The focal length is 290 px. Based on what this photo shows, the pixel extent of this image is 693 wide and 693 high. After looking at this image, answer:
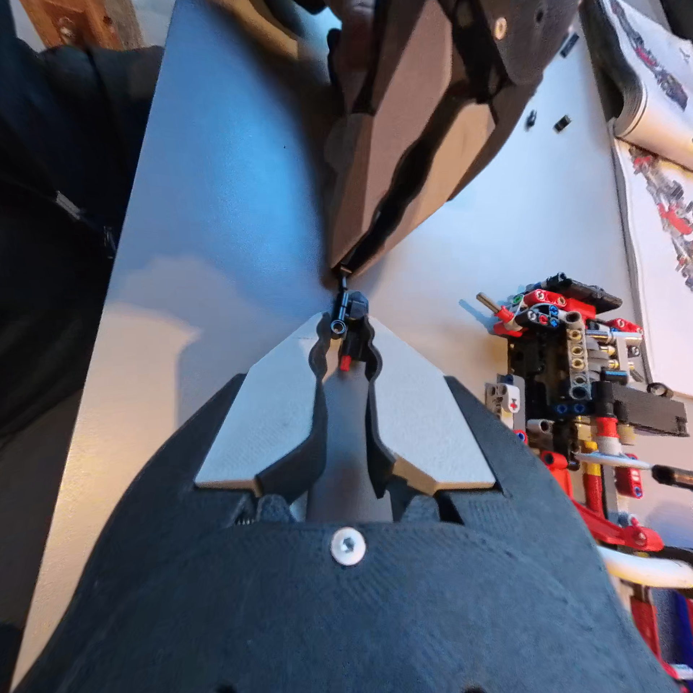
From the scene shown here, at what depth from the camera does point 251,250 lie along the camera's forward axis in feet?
0.498

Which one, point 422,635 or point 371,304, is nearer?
point 422,635

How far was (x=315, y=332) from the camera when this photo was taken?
0.117m

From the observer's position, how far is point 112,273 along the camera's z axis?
0.427 feet

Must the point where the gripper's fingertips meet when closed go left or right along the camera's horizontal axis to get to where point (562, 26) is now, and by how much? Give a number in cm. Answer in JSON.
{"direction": "right", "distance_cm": 9.6}

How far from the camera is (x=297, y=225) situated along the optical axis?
0.163 m

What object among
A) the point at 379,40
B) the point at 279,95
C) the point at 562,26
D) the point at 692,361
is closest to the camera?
the point at 379,40

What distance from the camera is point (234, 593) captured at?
44 millimetres

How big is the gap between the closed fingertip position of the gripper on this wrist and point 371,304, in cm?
2.1

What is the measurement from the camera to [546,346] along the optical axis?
167 millimetres

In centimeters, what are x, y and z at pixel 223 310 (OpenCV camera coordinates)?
(-5.9, -1.7, 14.0)

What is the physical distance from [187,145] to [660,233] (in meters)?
0.384

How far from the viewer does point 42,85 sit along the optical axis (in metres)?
0.181

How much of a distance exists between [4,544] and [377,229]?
271 millimetres

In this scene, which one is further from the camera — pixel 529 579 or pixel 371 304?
pixel 371 304

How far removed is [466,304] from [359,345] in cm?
8.3

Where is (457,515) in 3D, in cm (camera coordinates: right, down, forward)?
(2.2, 3.4, 5.9)

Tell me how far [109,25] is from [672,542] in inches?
52.10

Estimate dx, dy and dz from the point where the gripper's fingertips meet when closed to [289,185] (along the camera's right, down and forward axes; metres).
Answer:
(-0.033, -0.079, 0.015)

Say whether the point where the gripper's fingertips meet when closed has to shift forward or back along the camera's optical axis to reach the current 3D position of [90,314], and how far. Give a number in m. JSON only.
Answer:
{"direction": "forward", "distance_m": 0.040}

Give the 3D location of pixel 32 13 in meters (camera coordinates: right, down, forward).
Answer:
(-0.749, -0.794, 0.693)

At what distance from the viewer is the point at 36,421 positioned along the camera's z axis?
0.190 metres

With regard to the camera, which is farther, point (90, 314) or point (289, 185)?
point (90, 314)

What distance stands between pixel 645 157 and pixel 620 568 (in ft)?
1.268

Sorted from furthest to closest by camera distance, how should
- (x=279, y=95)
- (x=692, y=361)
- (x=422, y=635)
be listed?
(x=692, y=361), (x=279, y=95), (x=422, y=635)

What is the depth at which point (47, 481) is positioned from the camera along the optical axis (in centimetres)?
17.8

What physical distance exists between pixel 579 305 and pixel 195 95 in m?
0.252
